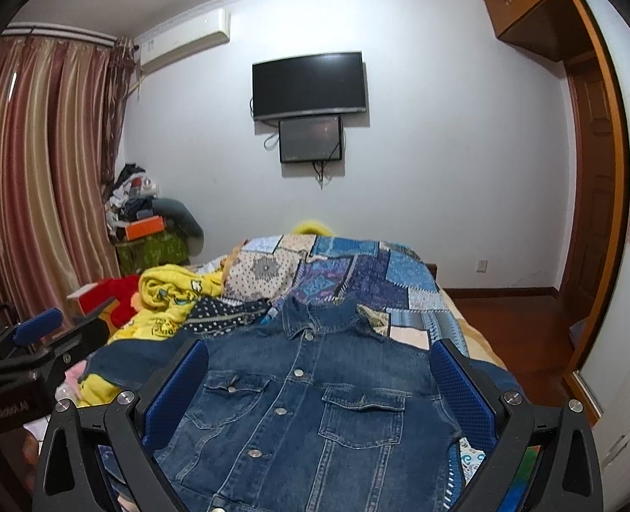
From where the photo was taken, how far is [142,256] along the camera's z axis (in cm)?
150.8

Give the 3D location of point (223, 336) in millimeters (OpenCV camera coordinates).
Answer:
(-217, 187, 575)

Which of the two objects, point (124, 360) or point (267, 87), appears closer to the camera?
point (124, 360)

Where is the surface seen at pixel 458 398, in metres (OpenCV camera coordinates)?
(0.053, 0.052, 0.076)

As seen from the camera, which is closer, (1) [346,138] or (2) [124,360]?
(2) [124,360]

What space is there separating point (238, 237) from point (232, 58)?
1365 millimetres

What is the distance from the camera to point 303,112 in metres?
1.459

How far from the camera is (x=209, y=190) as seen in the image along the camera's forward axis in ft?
5.834

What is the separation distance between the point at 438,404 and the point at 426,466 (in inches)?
5.44

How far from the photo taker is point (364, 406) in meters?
0.337

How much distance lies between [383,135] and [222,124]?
1094 millimetres

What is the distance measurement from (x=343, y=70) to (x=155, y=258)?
1.715 metres

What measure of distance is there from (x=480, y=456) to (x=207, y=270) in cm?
126.3

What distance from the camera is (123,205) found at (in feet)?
5.084

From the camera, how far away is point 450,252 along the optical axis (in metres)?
1.656

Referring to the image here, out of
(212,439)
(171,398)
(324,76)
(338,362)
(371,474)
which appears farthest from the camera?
(324,76)

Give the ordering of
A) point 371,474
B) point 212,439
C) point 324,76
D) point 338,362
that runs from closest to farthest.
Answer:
point 371,474, point 212,439, point 338,362, point 324,76

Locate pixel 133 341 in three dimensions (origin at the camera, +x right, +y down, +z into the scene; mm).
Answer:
(-460, 209, 524)

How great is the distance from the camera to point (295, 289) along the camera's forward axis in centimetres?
82.4

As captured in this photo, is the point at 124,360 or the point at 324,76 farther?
the point at 324,76

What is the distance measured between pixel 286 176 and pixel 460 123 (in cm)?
121.5

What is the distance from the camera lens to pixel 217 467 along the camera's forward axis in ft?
0.709

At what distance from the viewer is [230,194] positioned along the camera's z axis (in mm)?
1767
